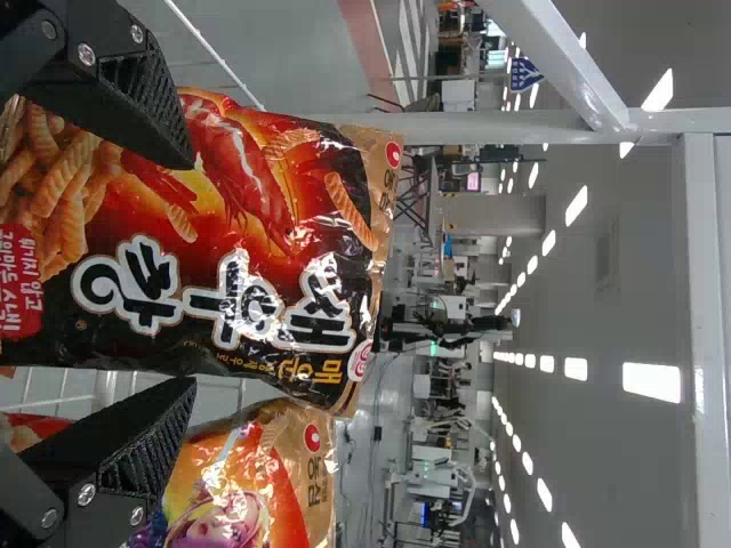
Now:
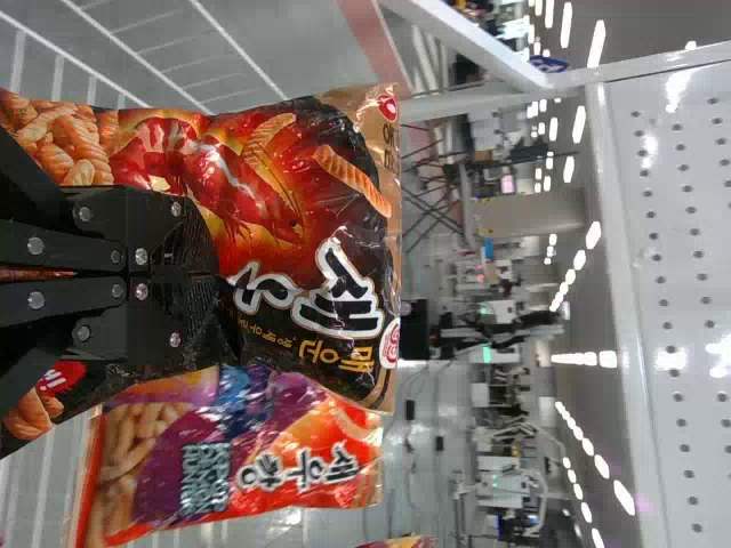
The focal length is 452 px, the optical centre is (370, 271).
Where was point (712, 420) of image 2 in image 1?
out of view
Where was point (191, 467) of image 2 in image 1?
out of view
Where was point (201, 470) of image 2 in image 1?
out of view
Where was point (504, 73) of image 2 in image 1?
[581, 102]
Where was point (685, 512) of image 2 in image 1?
out of view
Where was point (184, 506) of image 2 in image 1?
out of view
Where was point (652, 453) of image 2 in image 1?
out of view
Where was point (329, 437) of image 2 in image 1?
out of view
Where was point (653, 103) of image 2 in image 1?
out of view
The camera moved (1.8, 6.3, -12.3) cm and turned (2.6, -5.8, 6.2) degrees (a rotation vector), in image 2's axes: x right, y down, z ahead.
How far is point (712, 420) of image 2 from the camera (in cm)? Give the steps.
In image 1: out of view, so can't triangulate
Depth ~ 28.8 cm
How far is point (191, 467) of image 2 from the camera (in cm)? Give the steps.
In image 1: out of view, so can't triangulate
Depth ~ 29.7 cm
